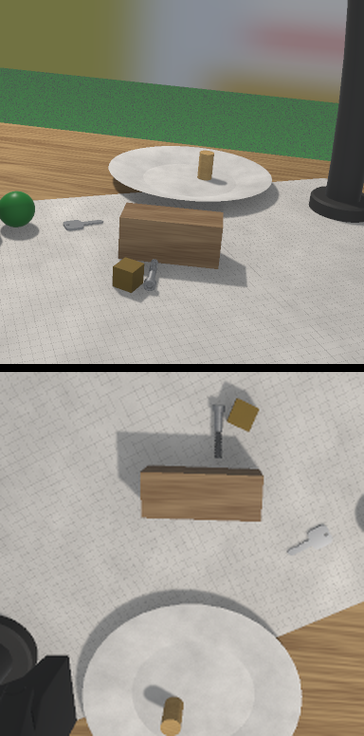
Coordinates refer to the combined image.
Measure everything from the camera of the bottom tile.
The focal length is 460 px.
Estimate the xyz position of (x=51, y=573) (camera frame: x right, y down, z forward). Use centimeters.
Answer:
(-13.8, 2.1, 50.1)

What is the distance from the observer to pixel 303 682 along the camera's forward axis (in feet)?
1.706

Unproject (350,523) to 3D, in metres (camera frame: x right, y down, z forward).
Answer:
(0.175, -0.031, 0.458)

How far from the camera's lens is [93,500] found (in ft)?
1.553

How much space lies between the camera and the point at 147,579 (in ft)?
1.624

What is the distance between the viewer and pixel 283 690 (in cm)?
50.9

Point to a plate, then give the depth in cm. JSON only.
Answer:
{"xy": [201, 670], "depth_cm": 52.0}

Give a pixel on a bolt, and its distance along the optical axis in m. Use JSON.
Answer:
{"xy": [218, 428], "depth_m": 0.432}

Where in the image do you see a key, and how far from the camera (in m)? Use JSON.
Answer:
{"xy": [313, 540], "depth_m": 0.464}

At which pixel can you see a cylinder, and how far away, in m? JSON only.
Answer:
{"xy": [172, 716], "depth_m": 0.498}

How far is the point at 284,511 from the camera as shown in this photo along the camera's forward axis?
18.12 inches

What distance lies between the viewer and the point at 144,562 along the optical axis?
0.489 meters

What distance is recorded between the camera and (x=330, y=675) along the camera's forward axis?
51.4 cm

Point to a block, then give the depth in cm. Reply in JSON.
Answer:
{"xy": [201, 493], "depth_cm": 41.2}

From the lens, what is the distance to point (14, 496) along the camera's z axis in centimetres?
47.8
